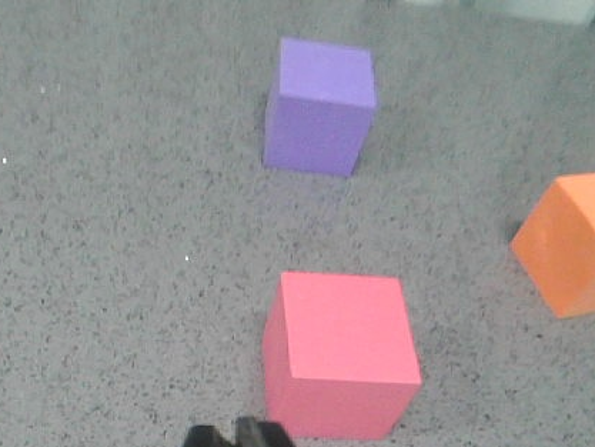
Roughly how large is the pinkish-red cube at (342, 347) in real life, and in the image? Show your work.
Physical size ~ 8.0 cm
Opposite edges: (338, 436), (346, 276)
Size in pixels = sqrt((346 - 338)**2 + (436 - 276)**2) = 160 px
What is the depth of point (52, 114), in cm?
47.4
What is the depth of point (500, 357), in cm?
40.4
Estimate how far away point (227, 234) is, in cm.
43.1
